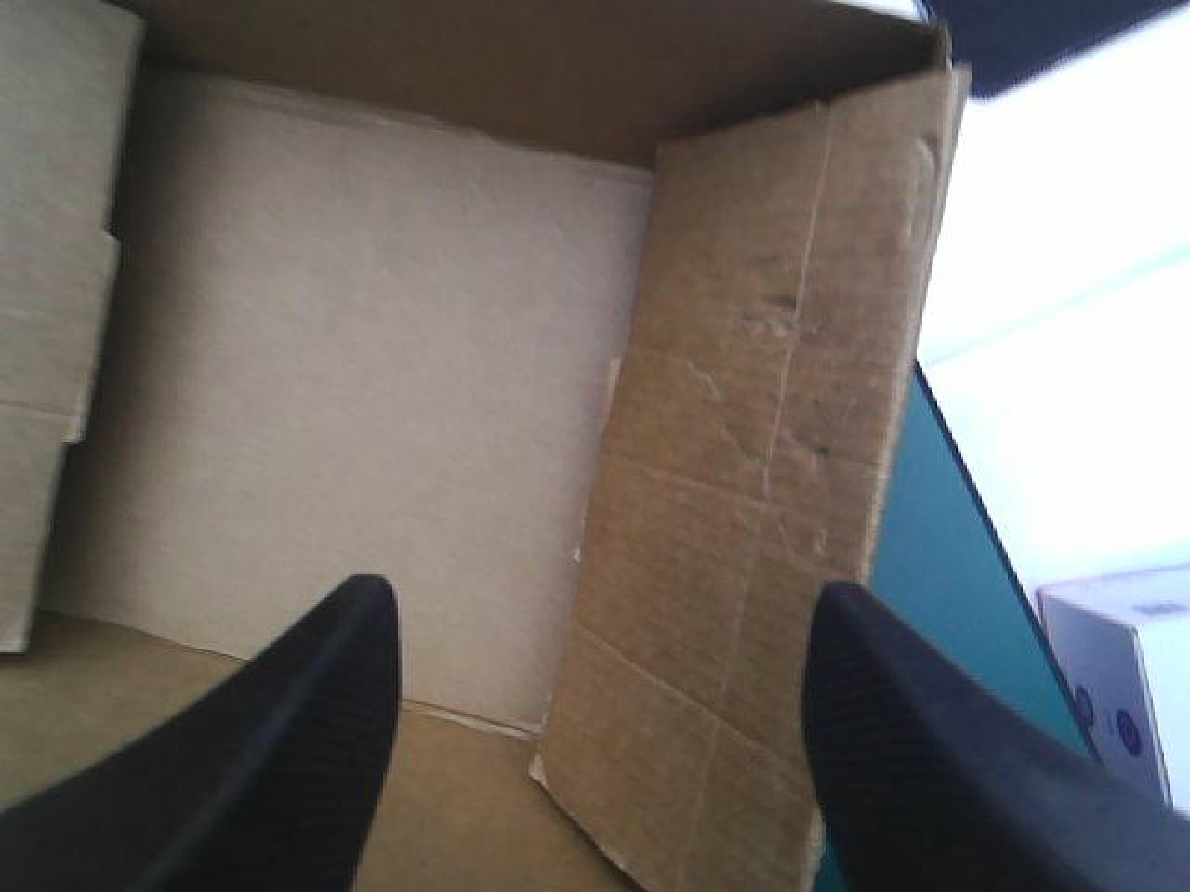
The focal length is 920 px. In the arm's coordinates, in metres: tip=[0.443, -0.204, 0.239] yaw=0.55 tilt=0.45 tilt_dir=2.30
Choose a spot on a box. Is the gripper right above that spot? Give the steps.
Box: pixel (1118, 630)
Where the gripper would land: (648, 526)
Error right in the picture ≈ 0.173 m
Error up in the picture ≈ -0.030 m
Picture right, in the arm's axes = (cos(yaw), sin(yaw)) = (cos(0.55), sin(0.55)) = (0.853, 0.523)
Picture up, in the arm's axes = (-sin(yaw), cos(yaw)) = (-0.523, 0.853)
Move = error right * picture right + error up * picture up = 0.173 * (0.853, 0.523) + (-0.030) * (-0.523, 0.853) = (0.163, 0.065) m
New position = tip + move = (0.443, -0.204) + (0.163, 0.065) = (0.606, -0.139) m
Length of the move = sqrt(0.163^2 + 0.065^2) = 0.175 m
Lined up (within 0.02 m)? 0.175 >= 0.02, so no
